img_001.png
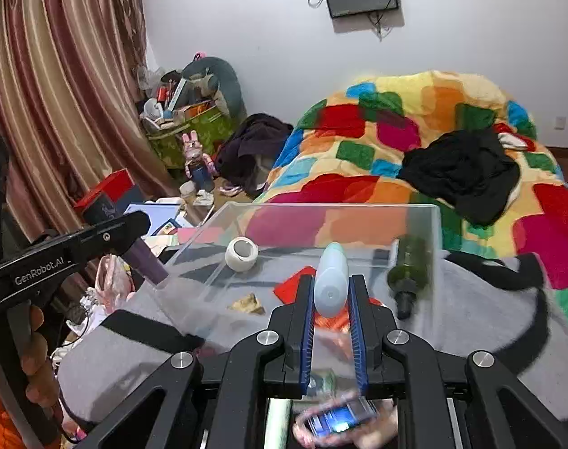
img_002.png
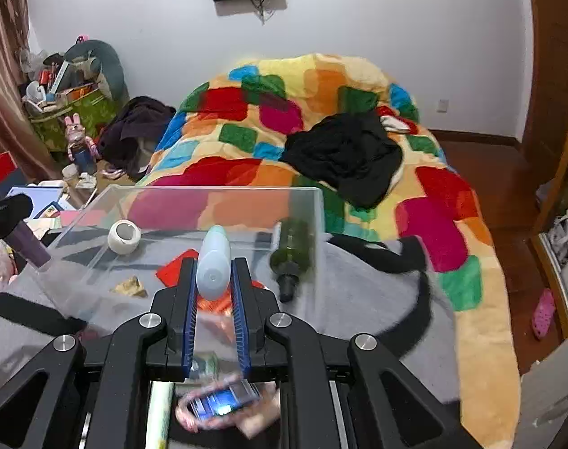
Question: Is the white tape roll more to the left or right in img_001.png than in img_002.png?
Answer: right

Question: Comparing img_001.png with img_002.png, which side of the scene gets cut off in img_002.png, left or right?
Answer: left

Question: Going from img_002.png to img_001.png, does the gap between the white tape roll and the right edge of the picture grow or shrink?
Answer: shrink

